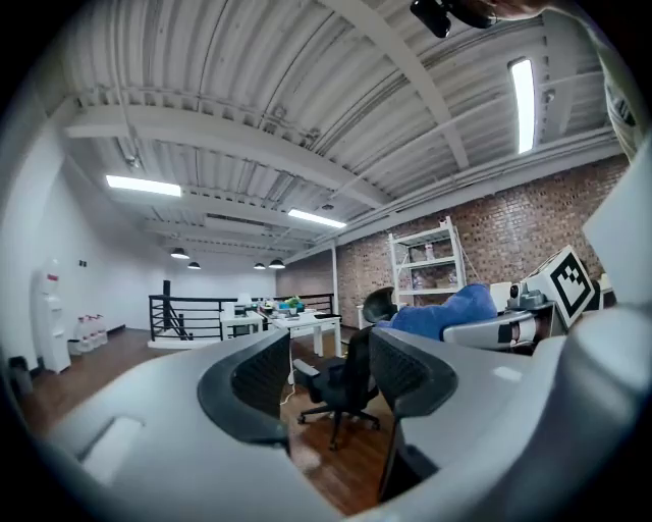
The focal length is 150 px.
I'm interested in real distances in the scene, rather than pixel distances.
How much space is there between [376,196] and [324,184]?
43.93 inches

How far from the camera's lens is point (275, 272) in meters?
5.406

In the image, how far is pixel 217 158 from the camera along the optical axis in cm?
173.3

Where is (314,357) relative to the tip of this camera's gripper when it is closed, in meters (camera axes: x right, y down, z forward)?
(-0.260, 1.715, 2.309)

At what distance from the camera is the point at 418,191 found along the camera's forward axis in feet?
7.432

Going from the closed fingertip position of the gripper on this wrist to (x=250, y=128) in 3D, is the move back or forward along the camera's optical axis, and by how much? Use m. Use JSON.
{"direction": "forward", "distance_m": 1.221}

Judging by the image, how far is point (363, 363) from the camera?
81.4 centimetres

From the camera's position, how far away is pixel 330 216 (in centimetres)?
385.1

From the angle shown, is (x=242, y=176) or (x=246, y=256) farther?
(x=246, y=256)

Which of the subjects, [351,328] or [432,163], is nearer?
[432,163]

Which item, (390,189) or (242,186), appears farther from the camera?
(390,189)

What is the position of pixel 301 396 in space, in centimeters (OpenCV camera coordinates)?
(-32.4, 164.2, 143.5)

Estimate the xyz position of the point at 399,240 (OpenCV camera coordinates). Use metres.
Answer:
(1.174, -0.274, 2.404)

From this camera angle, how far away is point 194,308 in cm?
252.2

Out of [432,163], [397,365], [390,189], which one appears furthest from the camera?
[390,189]

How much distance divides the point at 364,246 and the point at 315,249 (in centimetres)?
187.3

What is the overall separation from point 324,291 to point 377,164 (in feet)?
12.562

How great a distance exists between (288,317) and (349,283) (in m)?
2.318

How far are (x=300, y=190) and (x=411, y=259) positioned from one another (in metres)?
2.511

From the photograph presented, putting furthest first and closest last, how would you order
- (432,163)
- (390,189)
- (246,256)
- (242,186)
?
(246,256) → (390,189) → (242,186) → (432,163)

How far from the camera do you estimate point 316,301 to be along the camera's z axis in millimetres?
4490

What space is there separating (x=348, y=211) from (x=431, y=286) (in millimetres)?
2430

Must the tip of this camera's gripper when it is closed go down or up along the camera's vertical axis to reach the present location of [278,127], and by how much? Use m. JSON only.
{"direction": "up", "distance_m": 1.597}

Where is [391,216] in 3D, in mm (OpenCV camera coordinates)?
(1384, -881, 3193)

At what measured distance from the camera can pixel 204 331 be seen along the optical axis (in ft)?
8.116

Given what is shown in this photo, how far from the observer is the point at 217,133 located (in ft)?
3.641

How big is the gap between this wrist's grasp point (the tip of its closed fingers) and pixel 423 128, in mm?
2454
